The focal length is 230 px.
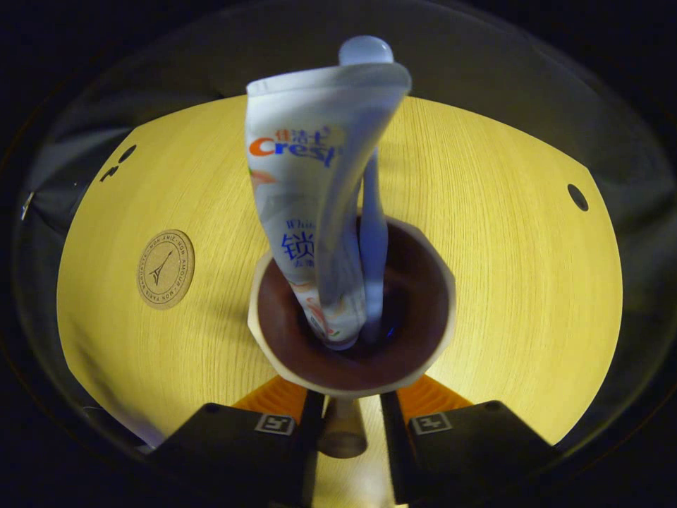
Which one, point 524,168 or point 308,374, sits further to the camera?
point 524,168

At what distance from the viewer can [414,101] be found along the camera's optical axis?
0.838 ft

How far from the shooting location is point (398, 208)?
196 mm

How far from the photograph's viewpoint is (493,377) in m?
0.14

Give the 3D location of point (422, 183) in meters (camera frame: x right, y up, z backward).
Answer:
(0.083, 0.081, -0.205)

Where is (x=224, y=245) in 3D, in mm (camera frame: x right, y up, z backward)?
(-106, 10, -191)

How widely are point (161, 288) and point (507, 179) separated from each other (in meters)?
0.42

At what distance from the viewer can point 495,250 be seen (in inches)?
7.08

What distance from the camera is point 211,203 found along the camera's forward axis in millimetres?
206

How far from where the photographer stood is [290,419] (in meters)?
0.06

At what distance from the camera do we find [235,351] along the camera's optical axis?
16.1cm

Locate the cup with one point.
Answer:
(410, 336)

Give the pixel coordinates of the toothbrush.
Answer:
[373,233]

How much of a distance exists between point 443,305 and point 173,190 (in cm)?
30.4

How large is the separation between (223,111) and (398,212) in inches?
13.26

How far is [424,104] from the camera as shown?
0.25 meters

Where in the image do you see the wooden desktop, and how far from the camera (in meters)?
(518, 268), 0.173 meters

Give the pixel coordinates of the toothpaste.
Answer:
(313,204)

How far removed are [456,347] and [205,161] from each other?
35.2 centimetres

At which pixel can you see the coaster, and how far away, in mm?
[165,269], 185 mm

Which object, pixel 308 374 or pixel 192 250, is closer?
pixel 308 374

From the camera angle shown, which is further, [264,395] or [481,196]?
[481,196]
